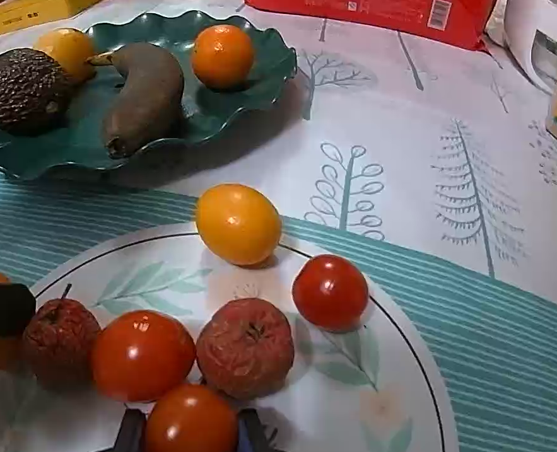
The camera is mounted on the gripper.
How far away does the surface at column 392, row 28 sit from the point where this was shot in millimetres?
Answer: Roughly 397 mm.
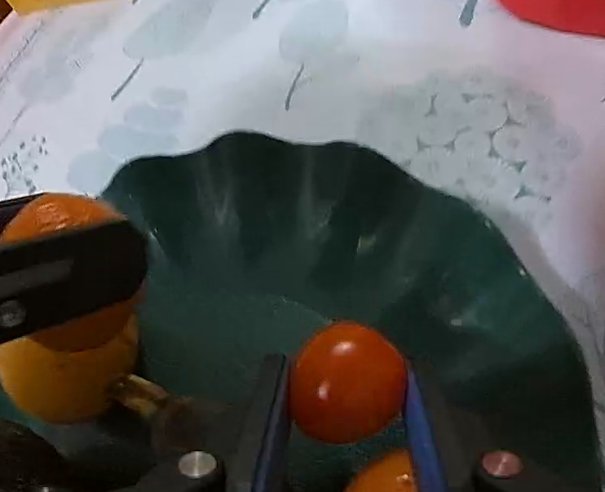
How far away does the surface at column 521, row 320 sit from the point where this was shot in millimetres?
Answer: Roughly 125 mm.
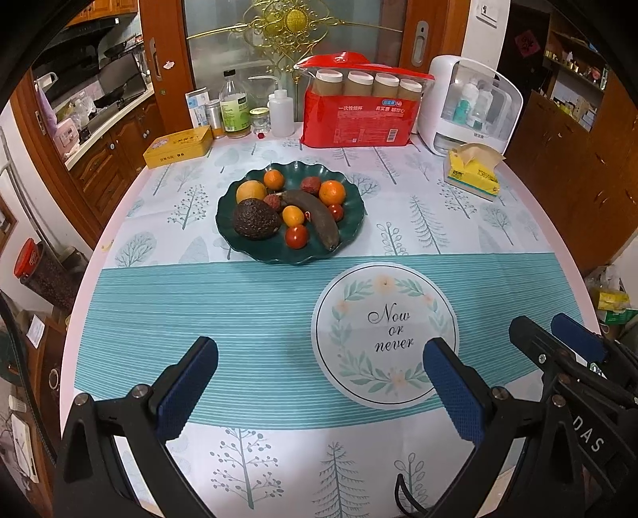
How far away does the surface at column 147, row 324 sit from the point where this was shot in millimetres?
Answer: Roughly 282 mm.
